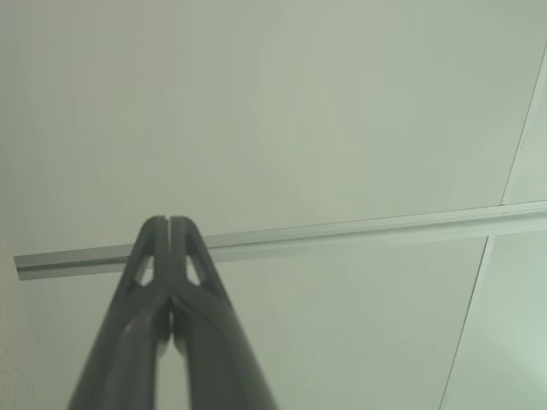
farthest of pixel (219, 61) and pixel (333, 351):
pixel (333, 351)
which farther pixel (83, 143) or pixel (10, 285):
pixel (83, 143)
pixel (33, 111) observed depth:
25 inches
camera-to-pixel (382, 341) distance:
44 inches
distance from camera to pixel (222, 167):
31 inches
